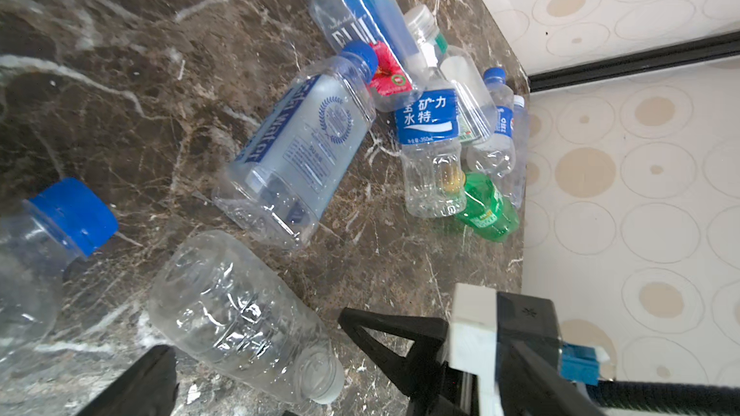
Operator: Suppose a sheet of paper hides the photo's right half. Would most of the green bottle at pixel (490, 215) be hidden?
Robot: yes
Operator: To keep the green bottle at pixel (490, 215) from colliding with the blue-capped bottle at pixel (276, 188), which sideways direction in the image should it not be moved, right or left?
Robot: left
